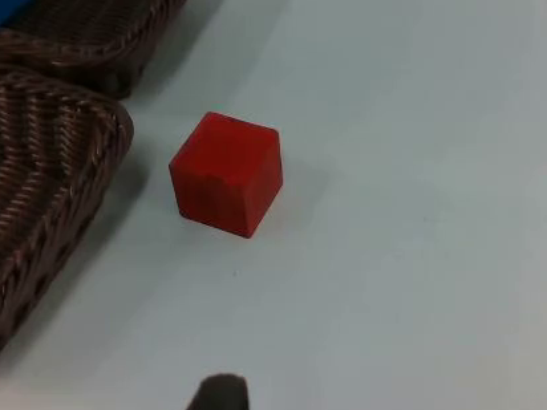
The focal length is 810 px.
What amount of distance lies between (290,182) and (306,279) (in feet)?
0.249

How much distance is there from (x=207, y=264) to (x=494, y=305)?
16.5 centimetres

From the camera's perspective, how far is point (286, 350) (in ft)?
1.437

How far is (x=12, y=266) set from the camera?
1.328 feet

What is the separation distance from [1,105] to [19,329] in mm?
143

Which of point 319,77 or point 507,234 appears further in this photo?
point 319,77

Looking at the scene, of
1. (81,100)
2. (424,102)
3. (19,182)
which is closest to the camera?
(81,100)

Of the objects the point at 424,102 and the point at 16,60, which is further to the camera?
the point at 424,102

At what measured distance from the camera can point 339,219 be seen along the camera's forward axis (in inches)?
19.50

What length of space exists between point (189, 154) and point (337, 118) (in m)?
0.127

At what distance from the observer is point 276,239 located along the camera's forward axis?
19.19 inches

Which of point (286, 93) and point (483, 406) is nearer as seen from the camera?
point (483, 406)

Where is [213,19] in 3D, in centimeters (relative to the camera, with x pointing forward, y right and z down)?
(63.0, -4.7, -14.4)

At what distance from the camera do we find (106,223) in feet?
1.651

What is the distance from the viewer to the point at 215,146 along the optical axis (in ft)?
1.552

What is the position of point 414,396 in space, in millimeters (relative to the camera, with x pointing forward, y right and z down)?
(417, 73, 99)

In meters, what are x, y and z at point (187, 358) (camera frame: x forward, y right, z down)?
(0.439, -0.046, 0.084)

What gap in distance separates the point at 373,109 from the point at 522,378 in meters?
0.216

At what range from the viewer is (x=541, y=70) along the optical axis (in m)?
0.571

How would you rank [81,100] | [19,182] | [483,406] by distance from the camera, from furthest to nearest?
[19,182]
[81,100]
[483,406]

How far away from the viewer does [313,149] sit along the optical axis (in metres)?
0.534

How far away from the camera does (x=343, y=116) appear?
1.816 feet

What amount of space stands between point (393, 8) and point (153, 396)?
1.175 feet
